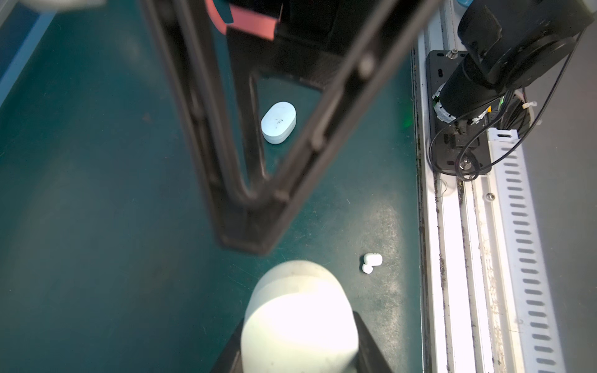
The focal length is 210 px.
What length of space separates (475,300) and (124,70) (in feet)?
2.053

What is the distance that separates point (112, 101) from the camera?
355mm

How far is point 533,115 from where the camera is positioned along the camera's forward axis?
0.303 metres

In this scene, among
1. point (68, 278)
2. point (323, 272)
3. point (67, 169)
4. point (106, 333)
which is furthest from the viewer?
point (67, 169)

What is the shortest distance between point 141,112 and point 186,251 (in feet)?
0.785

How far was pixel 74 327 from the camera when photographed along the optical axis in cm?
25.8

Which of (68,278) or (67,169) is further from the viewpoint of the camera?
(67,169)

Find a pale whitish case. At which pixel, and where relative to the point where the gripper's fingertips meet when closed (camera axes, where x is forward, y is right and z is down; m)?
(279, 122), offset (0.201, -0.021, -0.157)

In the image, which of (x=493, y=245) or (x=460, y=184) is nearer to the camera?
(x=493, y=245)

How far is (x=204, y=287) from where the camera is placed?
262 mm

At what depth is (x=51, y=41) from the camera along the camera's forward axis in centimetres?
40.5

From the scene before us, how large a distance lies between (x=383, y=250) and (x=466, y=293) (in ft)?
0.333

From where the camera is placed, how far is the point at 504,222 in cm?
26.6

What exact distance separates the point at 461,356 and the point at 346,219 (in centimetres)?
18.4

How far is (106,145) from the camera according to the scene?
33.1cm

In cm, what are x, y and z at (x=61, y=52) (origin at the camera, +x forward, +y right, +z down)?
(39.6, -43.9, -26.8)

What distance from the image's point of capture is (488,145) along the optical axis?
0.937 ft

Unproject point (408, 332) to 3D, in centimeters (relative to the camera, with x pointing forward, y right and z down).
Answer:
(23.8, 13.1, 13.9)
